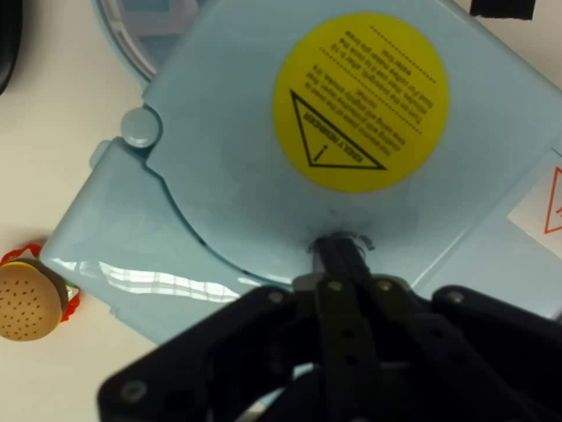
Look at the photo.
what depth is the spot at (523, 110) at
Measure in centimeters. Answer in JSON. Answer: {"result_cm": 17}
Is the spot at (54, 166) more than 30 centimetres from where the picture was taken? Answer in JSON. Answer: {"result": true}
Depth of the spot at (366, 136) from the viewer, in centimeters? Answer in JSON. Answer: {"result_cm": 17}
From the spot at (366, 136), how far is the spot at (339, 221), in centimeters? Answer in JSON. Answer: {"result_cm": 3}
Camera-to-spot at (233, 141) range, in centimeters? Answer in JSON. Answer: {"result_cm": 17}
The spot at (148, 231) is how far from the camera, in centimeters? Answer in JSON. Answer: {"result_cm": 17}
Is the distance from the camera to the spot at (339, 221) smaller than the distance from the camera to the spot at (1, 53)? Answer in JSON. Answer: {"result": true}
